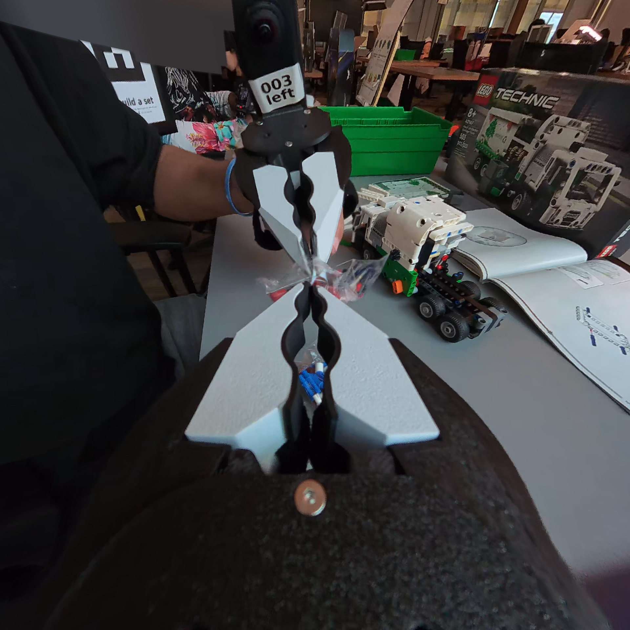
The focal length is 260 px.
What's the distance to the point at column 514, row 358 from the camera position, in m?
0.269 m
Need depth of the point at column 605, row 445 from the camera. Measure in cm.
21.1 cm
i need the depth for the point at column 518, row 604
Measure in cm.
3.8 cm
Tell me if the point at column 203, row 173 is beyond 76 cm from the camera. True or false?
False
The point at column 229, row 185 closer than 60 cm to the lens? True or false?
True
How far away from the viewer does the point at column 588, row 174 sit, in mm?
370 mm
